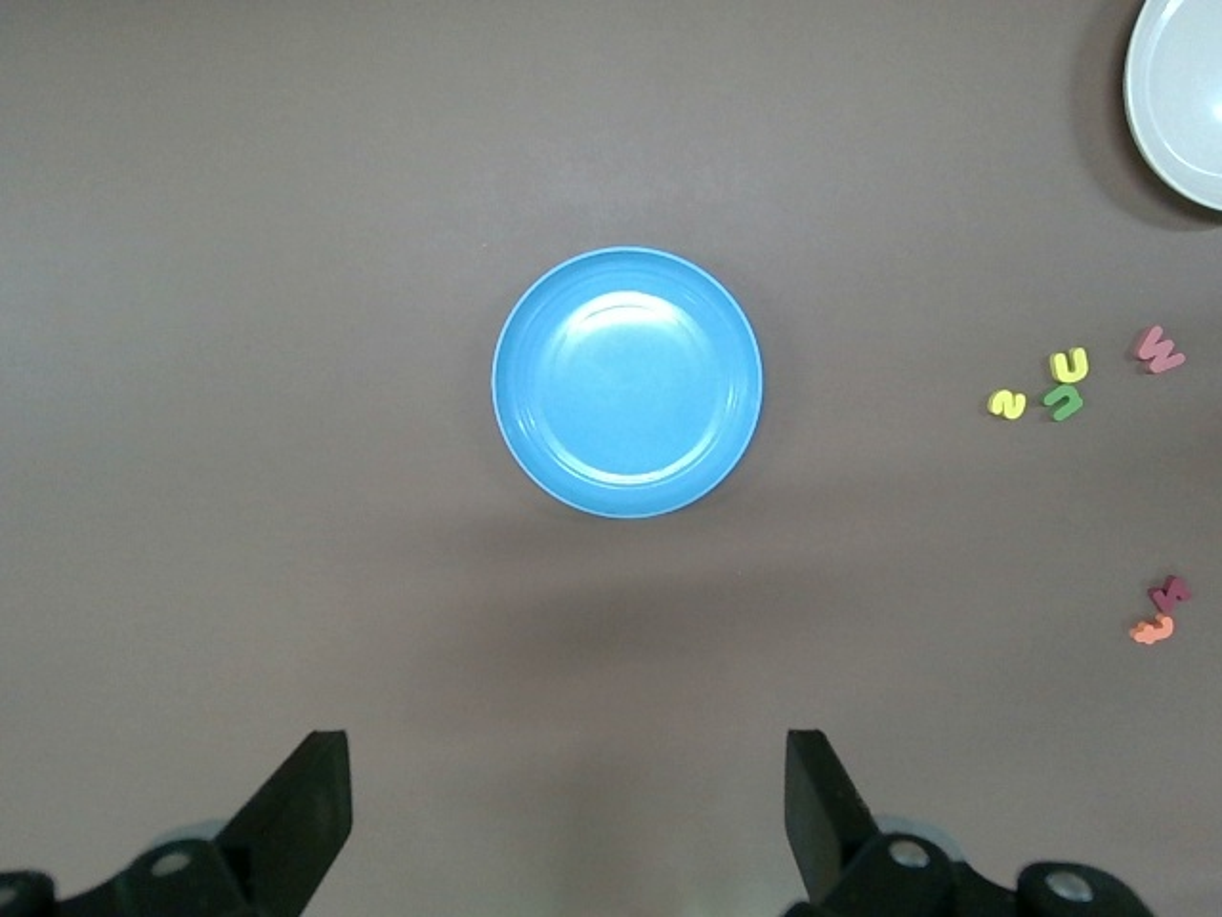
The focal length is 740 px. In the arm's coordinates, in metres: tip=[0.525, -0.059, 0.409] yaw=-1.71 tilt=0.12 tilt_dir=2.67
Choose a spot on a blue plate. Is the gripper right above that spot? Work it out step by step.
Blue plate: at (625, 367)
Where the gripper would land: (624, 439)
Offset right in the picture ≈ 0.001 m
Offset up in the picture ≈ 0.055 m
Picture right, in the arm's axes = (cos(yaw), sin(yaw)) = (cos(-1.71), sin(-1.71)) = (-0.139, -0.990)
Picture up, in the arm's axes = (-sin(yaw), cos(yaw)) = (0.990, -0.139)
Move = offset right × picture right + offset up × picture up = 0.001 × (-0.139, -0.990) + 0.055 × (0.990, -0.139) = (0.054, -0.009) m
Goal = tip + move = (0.525, -0.059) + (0.054, -0.009) = (0.579, -0.068) m
Length of the move = √(0.054² + (-0.009)²) = 0.055 m
Lined up (within 0.02 m)? 0.055 ≥ 0.02, so no
